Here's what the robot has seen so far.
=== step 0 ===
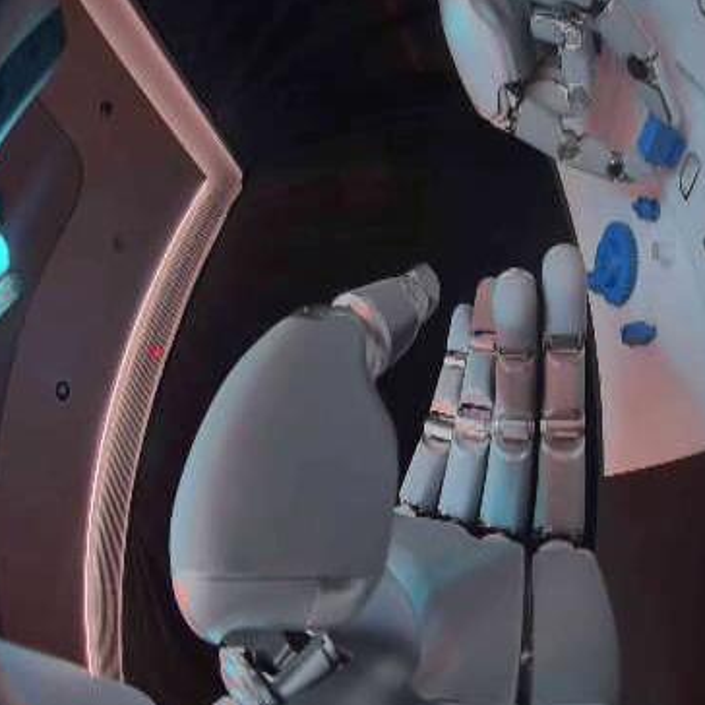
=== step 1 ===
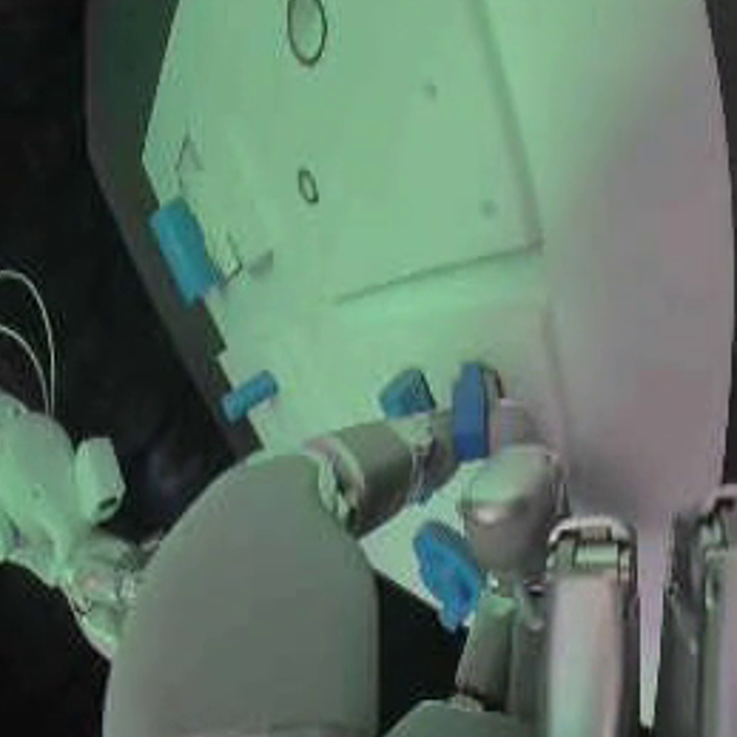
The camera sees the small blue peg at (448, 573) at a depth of 21 cm.
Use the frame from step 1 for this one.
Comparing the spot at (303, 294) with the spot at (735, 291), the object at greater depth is the spot at (303, 294).
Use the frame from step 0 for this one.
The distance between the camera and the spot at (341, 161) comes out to 98 cm.
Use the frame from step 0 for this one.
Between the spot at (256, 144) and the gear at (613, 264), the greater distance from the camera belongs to the spot at (256, 144).
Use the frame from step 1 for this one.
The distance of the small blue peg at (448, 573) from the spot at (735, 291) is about 18 cm.
